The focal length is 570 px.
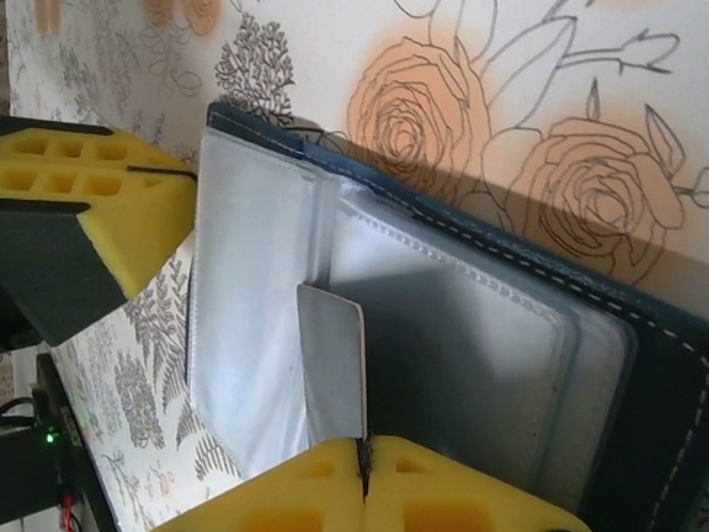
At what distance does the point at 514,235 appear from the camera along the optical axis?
0.096 meters

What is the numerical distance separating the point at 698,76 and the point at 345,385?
0.080 m

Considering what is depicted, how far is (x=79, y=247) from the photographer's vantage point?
0.537 ft

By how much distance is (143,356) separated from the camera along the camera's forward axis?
0.904 feet

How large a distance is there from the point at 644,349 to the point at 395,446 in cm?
3.8

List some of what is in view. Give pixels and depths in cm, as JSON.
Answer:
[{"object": "sleeve", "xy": [454, 324], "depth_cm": 10.1}, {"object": "credit card", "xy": [332, 365], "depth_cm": 12.2}]

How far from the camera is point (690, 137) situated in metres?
0.073

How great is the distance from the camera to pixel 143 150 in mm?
187

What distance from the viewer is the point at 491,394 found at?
96mm

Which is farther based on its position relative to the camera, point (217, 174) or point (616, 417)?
point (217, 174)

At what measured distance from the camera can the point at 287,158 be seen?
13.9 centimetres

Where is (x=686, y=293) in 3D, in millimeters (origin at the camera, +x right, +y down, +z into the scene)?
(45, 4, 76)

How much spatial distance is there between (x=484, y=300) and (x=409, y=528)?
39mm

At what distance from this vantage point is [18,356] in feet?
2.176

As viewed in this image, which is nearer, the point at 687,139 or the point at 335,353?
the point at 687,139

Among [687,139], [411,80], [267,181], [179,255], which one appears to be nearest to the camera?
[687,139]

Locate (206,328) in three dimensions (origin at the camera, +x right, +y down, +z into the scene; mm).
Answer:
(-46, 19, 179)

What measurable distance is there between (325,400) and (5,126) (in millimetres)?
142
